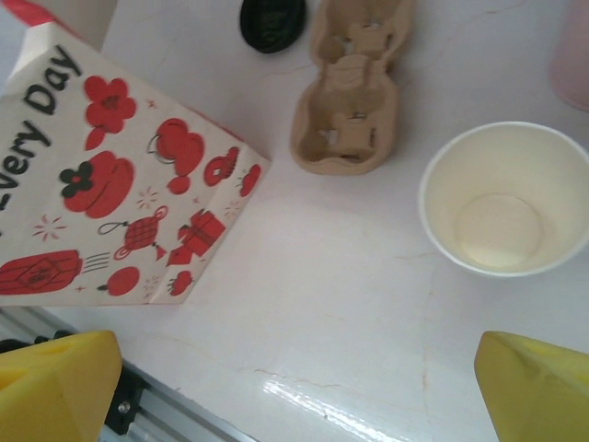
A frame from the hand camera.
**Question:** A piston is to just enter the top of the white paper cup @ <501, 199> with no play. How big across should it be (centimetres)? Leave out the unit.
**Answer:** 7.9

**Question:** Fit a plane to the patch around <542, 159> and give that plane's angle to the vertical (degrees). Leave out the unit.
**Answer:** 10

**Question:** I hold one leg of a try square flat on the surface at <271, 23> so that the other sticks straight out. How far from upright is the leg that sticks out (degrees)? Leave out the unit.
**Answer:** 9

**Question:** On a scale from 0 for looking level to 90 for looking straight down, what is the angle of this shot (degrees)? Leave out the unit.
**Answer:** 60

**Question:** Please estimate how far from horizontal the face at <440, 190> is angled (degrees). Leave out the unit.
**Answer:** 84

